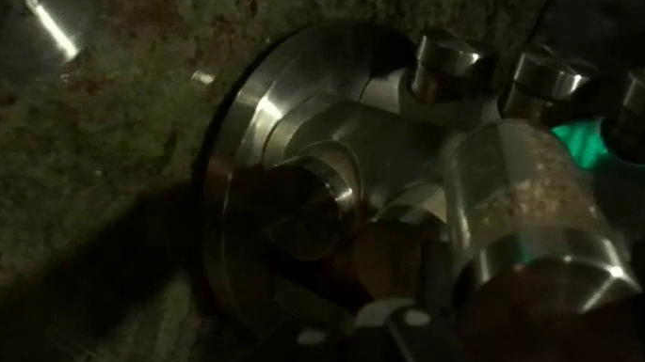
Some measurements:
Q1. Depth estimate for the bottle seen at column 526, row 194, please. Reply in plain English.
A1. Roughly 6.4 inches.

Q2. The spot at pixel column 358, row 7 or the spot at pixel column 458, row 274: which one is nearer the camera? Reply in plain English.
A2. The nearer one is the spot at pixel column 458, row 274.

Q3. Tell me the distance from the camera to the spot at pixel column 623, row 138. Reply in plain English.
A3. 12.1 inches or so.

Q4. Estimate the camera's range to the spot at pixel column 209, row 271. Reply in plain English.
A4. Depth: 14.0 inches.

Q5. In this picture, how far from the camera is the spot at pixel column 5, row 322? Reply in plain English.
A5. 11.7 inches, roughly.

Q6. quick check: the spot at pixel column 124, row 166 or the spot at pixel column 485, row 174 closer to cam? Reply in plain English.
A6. The spot at pixel column 485, row 174 is closer to the camera.

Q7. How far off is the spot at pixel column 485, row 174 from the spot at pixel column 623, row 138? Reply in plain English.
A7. Close to 6.3 inches.

